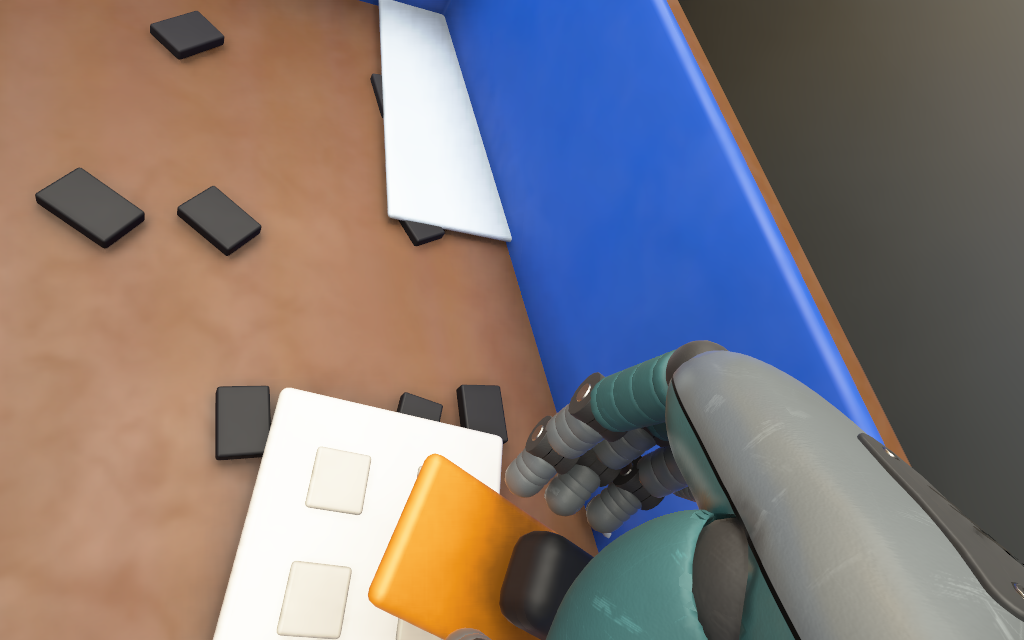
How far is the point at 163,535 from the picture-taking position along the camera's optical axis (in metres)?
0.24

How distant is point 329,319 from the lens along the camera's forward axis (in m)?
0.32

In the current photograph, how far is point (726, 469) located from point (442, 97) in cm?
39.6

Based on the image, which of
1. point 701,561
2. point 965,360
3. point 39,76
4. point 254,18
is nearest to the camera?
point 701,561

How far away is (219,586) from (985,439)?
101.4 centimetres

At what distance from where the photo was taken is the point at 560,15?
0.35 metres

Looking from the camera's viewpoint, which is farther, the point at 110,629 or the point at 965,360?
the point at 965,360

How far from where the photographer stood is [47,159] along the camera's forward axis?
285 millimetres

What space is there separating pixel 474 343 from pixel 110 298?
0.617 feet

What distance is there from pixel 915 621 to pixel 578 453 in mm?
124

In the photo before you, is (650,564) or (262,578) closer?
(650,564)

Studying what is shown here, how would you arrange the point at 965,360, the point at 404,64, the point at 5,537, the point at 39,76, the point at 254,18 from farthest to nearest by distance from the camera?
the point at 965,360
the point at 404,64
the point at 254,18
the point at 39,76
the point at 5,537

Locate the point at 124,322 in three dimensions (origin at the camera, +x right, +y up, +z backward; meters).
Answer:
(-0.179, -0.001, -0.270)

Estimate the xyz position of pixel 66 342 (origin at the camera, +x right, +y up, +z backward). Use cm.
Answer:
(-19.5, -1.0, -25.5)

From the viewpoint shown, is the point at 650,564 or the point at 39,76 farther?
the point at 39,76

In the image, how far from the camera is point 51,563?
0.22 m

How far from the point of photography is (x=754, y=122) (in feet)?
3.75

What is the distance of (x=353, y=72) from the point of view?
1.351ft

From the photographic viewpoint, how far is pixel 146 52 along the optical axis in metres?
0.34

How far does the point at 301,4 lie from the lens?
416mm

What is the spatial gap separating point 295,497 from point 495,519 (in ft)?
0.34

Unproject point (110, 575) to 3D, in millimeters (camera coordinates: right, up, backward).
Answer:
(-157, -100, -228)
